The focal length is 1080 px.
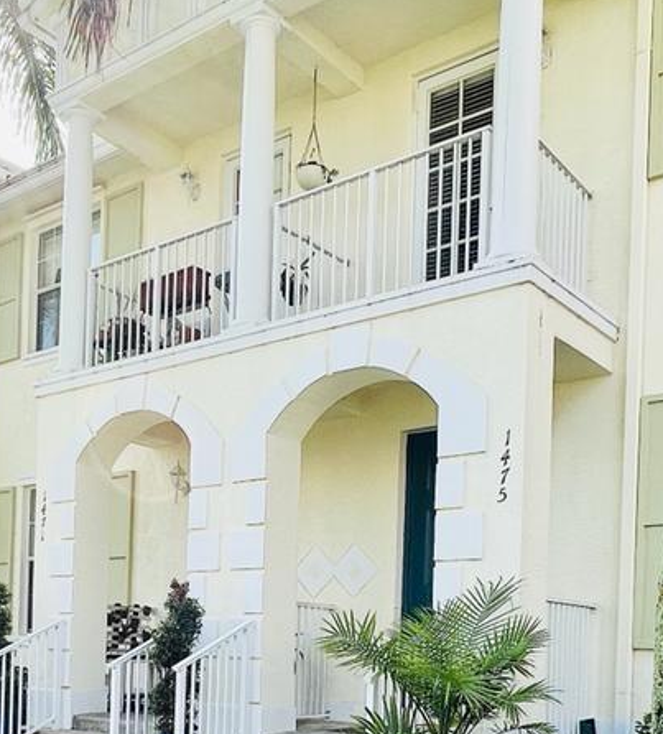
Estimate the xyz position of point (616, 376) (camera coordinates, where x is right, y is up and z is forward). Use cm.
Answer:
(227, -6, 896)

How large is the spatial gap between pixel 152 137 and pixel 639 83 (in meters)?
5.49

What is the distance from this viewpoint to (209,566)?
9067mm

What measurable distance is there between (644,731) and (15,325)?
991 cm

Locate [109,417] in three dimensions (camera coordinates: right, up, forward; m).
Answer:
(-2.14, -0.48, 10.29)

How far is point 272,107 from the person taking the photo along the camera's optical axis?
9.50 meters

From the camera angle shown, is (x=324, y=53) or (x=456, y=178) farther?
(x=324, y=53)

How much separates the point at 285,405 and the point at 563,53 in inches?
155

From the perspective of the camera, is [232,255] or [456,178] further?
[232,255]

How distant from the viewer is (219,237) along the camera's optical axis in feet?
35.7

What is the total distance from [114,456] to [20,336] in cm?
434

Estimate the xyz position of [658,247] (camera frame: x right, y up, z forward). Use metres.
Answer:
(2.60, 0.96, 8.88)

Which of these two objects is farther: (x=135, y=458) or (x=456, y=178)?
(x=135, y=458)

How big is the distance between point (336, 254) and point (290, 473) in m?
2.04

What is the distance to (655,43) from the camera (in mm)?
8986

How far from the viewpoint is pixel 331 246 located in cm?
1008

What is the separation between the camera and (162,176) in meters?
12.5

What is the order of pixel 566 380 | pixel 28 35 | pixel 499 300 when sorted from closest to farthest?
pixel 499 300, pixel 566 380, pixel 28 35

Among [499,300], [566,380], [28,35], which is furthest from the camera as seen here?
[28,35]

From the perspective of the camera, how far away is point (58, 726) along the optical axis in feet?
33.1

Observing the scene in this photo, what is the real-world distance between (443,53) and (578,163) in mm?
1808

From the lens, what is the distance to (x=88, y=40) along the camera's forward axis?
998 centimetres

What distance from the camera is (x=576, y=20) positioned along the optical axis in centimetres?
947
